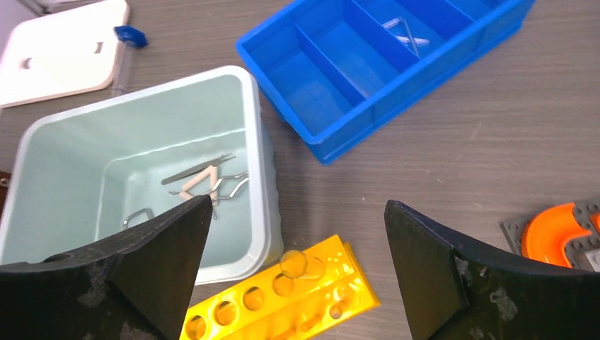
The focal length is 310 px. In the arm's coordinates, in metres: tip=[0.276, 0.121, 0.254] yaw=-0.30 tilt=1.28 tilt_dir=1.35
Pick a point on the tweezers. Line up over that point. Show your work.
Tweezers: at (215, 162)
Going straight down, the gripper lands at: (339, 248)
Offset right in the picture ≈ -0.185 m
Offset up in the picture ≈ 0.138 m
Picture right, in the arm's axes = (cos(yaw), sin(yaw)) = (cos(-0.30), sin(-0.30)) = (0.955, -0.296)
Picture up, in the arm's axes = (-sin(yaw), cos(yaw)) = (0.296, 0.955)
Move = offset right · picture right + offset up · picture up = -0.185 · (0.955, -0.296) + 0.138 · (0.296, 0.955) = (-0.136, 0.187) m
Goal = tip + move = (0.276, 0.121) + (-0.136, 0.187) = (0.140, 0.308) m
Distance to move = √((-0.136)² + 0.187²) = 0.231 m
Lined up to begin with (within 0.02 m)? 0.231 ≥ 0.02, so no
